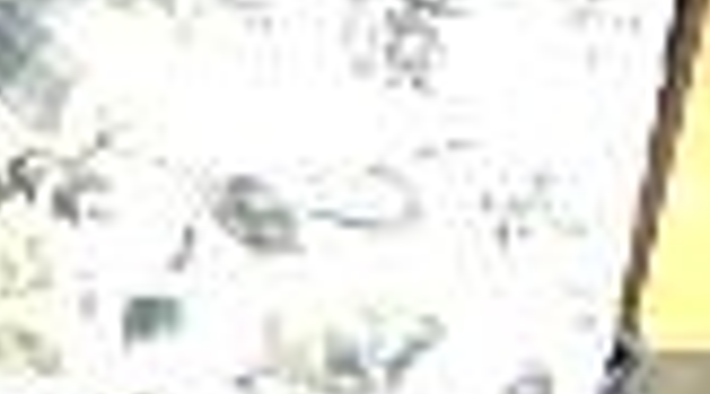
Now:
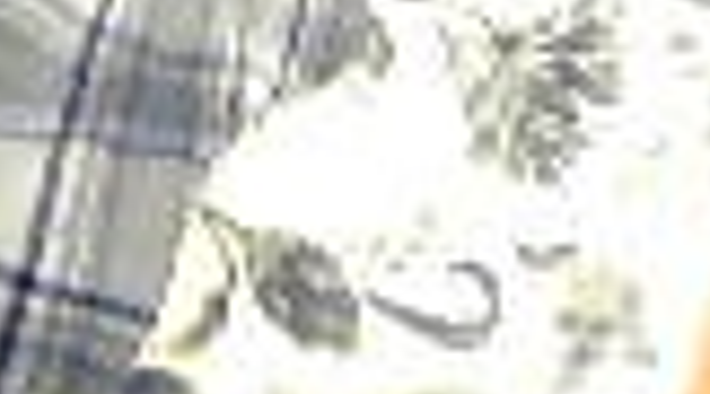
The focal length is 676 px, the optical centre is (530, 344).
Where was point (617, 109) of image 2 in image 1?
[471, 19]
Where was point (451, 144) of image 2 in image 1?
[335, 74]
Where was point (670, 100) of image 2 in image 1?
[517, 2]
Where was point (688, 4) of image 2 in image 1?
out of view
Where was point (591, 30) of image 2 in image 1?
out of view
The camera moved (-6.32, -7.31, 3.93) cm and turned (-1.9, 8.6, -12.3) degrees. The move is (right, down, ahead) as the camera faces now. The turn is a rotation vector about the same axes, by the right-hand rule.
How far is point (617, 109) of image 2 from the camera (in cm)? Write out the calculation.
Same point in image 1: (471, 19)
Lens distortion: too large to triangulate
Depth: about 21.5 cm
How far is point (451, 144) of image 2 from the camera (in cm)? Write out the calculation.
Same point in image 1: (335, 74)
Lens distortion: too large to triangulate
Depth: about 19.2 cm
